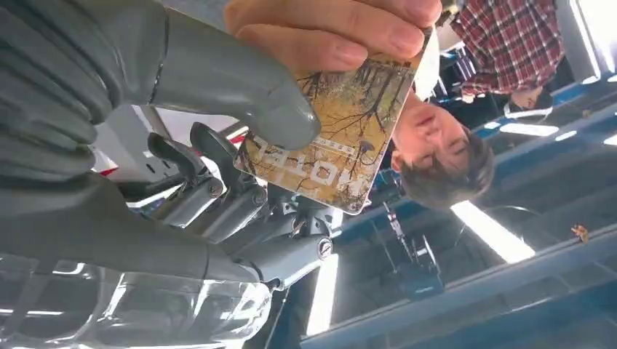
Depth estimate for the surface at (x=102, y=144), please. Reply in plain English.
That's 4.0 ft.
